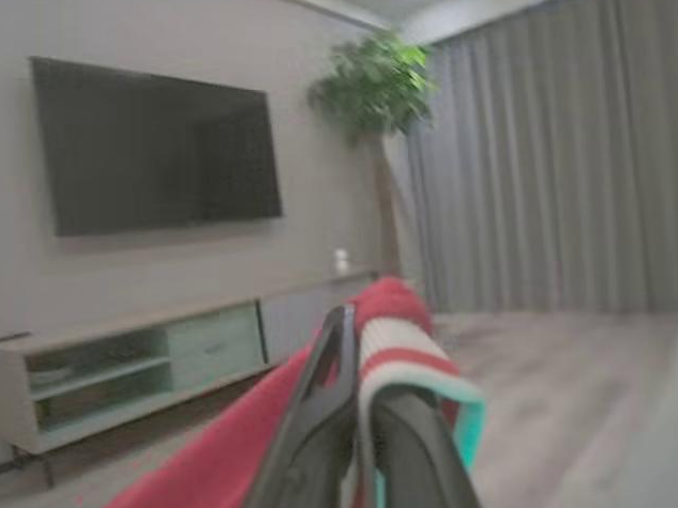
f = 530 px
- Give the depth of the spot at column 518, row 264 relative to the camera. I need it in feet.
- about 12.2 ft
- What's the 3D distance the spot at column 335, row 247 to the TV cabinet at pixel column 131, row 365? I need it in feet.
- about 5.4 ft
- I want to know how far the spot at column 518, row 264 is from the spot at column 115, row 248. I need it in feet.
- about 8.7 ft
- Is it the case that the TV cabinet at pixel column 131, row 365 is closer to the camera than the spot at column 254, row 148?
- yes
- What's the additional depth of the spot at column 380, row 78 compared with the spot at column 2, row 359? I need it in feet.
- about 4.7 ft
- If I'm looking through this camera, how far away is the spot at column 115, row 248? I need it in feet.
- about 7.9 ft
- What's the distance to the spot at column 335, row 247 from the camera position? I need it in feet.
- about 11.3 ft
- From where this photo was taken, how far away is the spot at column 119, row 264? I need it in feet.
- about 7.9 ft
